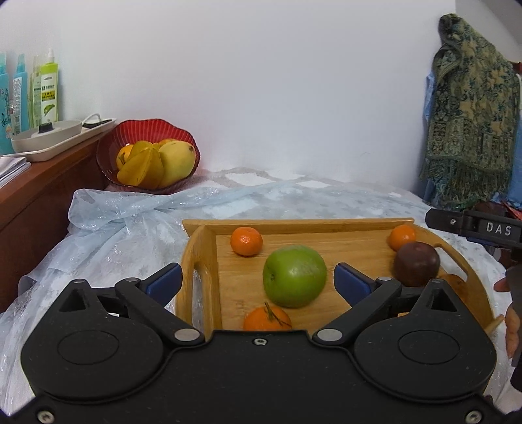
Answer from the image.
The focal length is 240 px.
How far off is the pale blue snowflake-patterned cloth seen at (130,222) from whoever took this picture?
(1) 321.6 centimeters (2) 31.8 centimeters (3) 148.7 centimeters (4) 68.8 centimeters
2

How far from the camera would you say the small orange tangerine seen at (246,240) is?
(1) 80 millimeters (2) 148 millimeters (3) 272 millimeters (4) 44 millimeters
3

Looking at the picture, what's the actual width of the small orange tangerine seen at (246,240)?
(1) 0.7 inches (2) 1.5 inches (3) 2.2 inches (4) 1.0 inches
2

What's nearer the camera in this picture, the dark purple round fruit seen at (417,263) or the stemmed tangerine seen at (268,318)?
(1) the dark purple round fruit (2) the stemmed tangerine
2

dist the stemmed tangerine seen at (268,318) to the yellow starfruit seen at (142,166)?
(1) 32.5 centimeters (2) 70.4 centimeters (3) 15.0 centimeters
1

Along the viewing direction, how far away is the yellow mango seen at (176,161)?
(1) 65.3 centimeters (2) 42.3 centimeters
2

